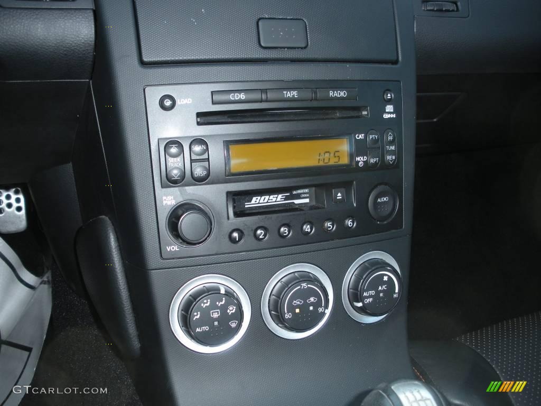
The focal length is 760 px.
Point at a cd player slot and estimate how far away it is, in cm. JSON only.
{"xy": [280, 114], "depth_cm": 56.1}
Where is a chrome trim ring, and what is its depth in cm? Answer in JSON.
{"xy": [188, 288], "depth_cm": 55.0}
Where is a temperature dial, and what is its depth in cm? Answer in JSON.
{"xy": [298, 302], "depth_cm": 56.5}
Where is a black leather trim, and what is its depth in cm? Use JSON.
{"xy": [108, 283], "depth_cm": 57.7}
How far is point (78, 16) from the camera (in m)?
0.541
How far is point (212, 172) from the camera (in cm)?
54.5
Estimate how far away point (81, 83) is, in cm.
56.3
